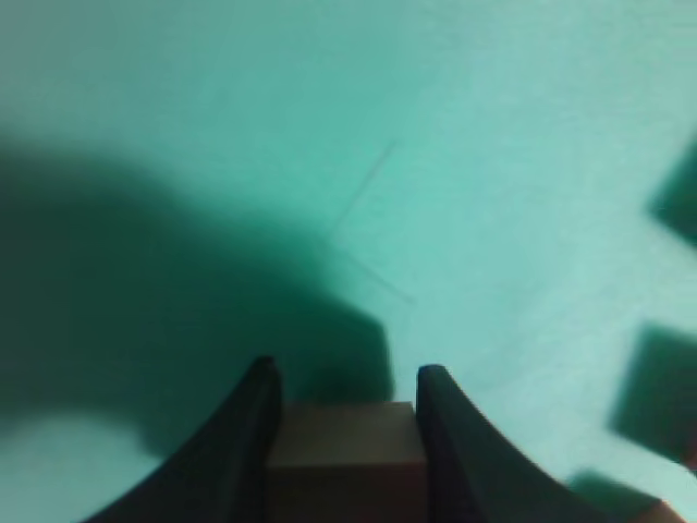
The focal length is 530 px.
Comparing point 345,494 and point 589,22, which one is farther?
point 589,22

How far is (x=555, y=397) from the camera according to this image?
0.14m

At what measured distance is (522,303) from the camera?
136mm

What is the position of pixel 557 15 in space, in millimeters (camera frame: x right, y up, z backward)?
(48, 53, -127)

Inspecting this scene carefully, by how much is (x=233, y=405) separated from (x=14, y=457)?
0.07 m

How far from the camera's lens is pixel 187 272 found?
0.13 meters

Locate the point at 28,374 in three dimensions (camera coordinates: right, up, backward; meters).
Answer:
(-0.076, -0.031, -0.128)

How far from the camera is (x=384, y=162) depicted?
0.420ft

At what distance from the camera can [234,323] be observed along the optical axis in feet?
0.43

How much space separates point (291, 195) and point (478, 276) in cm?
5.1

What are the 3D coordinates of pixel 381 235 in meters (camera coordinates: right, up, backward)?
(0.008, 0.001, -0.131)

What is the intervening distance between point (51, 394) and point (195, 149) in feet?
0.22

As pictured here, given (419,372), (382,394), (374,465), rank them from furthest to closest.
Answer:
1. (382,394)
2. (419,372)
3. (374,465)

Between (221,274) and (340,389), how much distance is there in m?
0.04

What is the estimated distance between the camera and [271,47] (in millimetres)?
122

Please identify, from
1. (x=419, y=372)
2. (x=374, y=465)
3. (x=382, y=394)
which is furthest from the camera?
(x=382, y=394)

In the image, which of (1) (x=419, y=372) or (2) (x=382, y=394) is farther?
(2) (x=382, y=394)

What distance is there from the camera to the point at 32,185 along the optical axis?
122 millimetres

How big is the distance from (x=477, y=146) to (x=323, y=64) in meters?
0.04

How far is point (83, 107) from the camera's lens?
0.12m

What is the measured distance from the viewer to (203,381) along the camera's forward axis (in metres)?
0.13

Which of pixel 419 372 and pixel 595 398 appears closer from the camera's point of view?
pixel 419 372

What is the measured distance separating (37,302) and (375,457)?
87 millimetres
